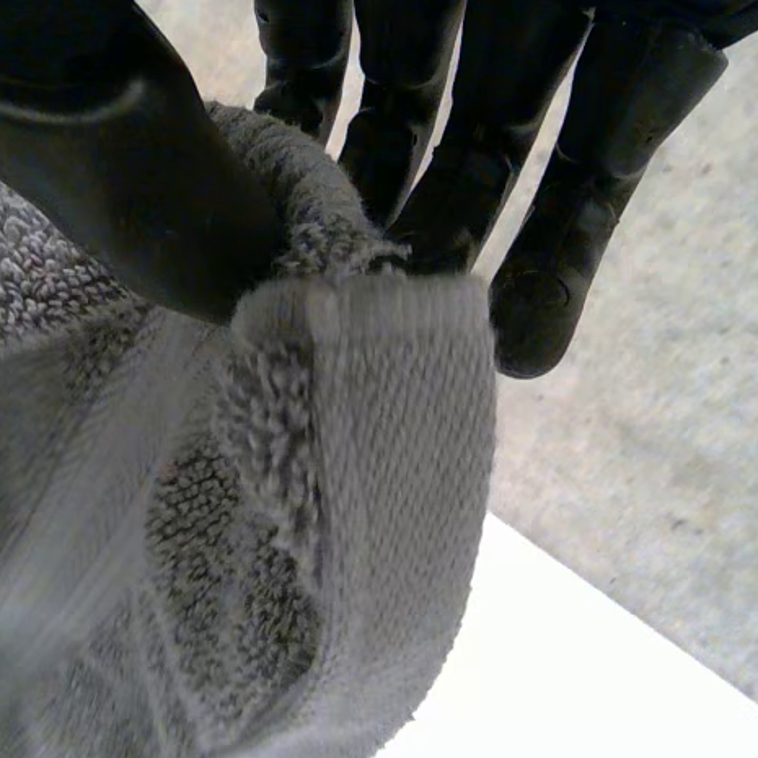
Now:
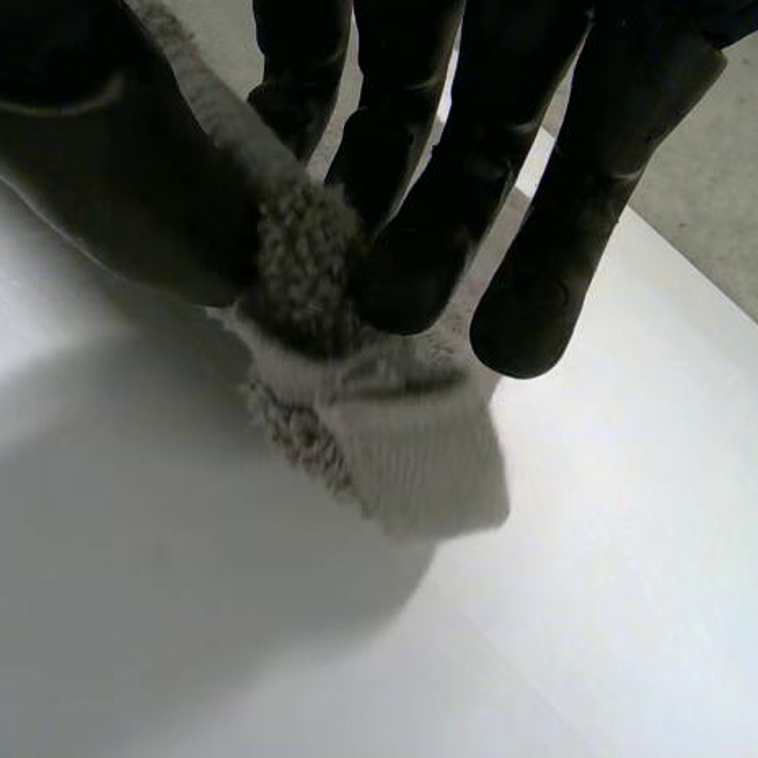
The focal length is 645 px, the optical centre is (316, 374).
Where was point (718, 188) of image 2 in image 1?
[633, 548]
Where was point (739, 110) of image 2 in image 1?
[630, 486]
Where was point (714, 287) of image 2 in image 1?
[659, 636]
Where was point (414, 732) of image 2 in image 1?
out of view
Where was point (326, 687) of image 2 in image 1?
out of view
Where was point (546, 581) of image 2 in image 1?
out of view
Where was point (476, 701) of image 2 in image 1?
out of view
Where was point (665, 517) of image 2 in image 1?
out of view
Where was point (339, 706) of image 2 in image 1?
out of view
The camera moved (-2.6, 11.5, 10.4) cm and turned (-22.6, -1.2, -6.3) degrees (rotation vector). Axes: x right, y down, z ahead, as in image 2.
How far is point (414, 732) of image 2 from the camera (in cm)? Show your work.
In image 1: out of view, so can't triangulate
Depth by eye ≈ 15.0 cm
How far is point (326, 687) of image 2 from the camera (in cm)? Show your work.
In image 1: out of view, so can't triangulate
Depth by eye ≈ 14.4 cm
